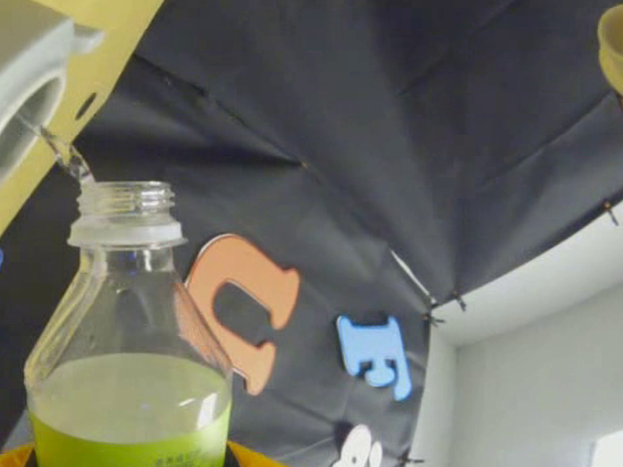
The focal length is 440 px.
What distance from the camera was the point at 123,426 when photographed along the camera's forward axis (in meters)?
0.085

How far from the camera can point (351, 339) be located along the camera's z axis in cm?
125.2

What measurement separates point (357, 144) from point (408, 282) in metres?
0.742

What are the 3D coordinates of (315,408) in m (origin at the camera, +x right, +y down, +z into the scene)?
(0.041, 0.496, 1.020)

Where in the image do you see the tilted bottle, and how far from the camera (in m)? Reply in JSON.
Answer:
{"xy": [128, 396], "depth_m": 0.089}

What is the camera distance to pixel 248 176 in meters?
1.147

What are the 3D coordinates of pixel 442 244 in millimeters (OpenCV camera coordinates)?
(512, 36, 1579)

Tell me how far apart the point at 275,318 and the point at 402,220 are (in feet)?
2.190

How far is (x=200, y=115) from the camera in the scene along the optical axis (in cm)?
107.6

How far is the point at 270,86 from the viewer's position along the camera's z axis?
1061 mm

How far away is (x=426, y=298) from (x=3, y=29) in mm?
1882

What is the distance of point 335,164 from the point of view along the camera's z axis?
1.272 metres

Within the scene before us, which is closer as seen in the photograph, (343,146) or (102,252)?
(102,252)

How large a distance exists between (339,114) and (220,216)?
0.469m

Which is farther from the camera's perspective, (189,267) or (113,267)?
(189,267)

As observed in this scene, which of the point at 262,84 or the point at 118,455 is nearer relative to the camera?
the point at 118,455

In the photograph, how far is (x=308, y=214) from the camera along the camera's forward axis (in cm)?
130.6

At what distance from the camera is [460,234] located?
1.552 metres
